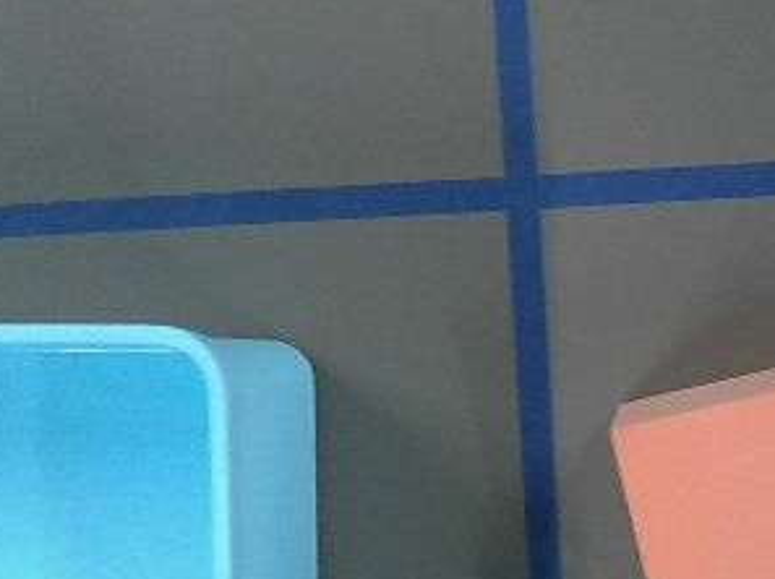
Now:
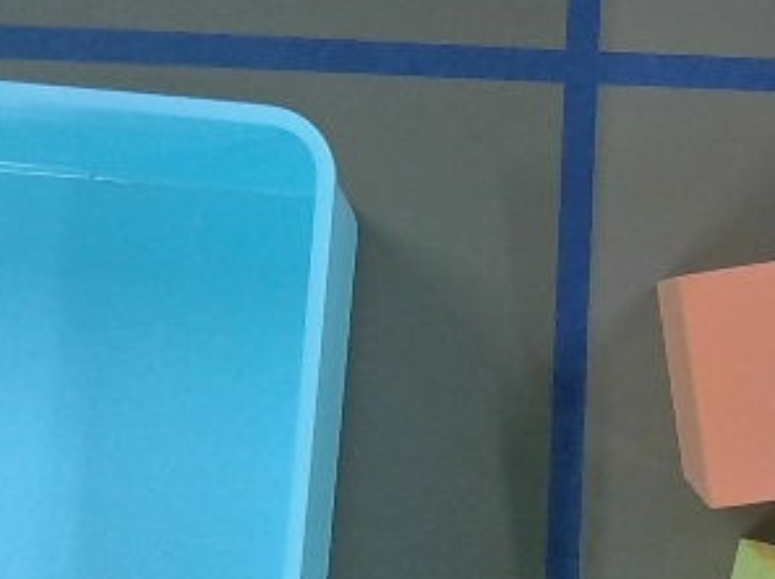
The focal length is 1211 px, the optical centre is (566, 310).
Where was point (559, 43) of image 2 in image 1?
[497, 170]
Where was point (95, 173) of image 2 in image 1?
[60, 347]
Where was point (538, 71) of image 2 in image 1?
[479, 201]
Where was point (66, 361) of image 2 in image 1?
[54, 529]
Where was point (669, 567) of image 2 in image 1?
out of view
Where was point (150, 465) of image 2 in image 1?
out of view
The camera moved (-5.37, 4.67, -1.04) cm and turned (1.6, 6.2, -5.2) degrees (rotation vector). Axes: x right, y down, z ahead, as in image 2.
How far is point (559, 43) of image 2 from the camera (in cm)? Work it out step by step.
Same point in image 1: (497, 170)
Lens distortion: small
Without the rotation = (497, 170) rotated by (-1.6, -6.2, 5.2) degrees = (376, 191)
Disparity in x = 376 - 559 = -183 px
Pixels from centre = 376 - 566 = -190 px
Depth = (focal length · move right - pixels from centre · move ahead) / disparity = (1211 · (-5.37) - (-190) · (-1.04)) / (-183) = (-6503.07 - 197.6) / (-183) = -6700.67 / (-183) = 36.6 cm
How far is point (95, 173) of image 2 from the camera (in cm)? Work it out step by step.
Same point in image 1: (60, 347)
Lens distortion: small
Without the rotation = (60, 347) rotated by (-1.6, -6.2, 5.2) degrees = (-105, 329)
Disparity in x = -105 - 95 = -200 px
Pixels from centre = -105 - 566 = -671 px
Depth = (focal length · move right - pixels from centre · move ahead) / disparity = (1211 · (-5.37) - (-671) · (-1.04)) / (-200) = (-6503.07 - 697.84) / (-200) = -7200.91 / (-200) = 36.0 cm
